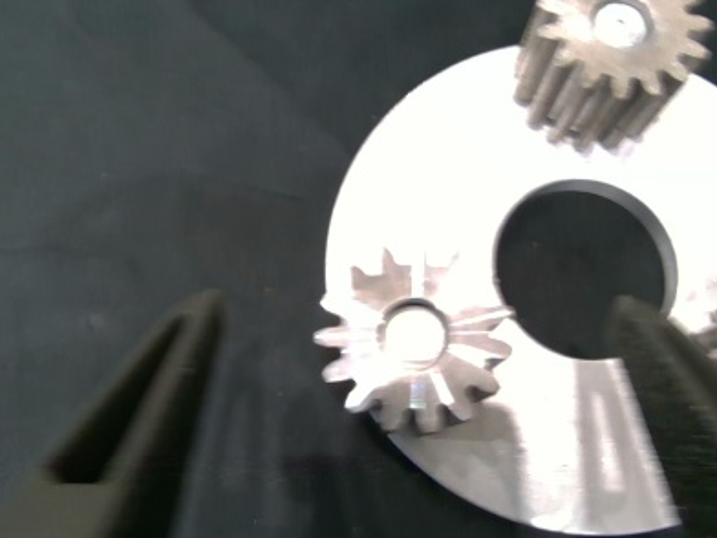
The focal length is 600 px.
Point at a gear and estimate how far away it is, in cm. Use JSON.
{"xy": [613, 53], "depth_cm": 14.5}
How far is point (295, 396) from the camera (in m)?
0.160
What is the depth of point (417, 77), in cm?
18.5
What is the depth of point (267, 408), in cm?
15.9
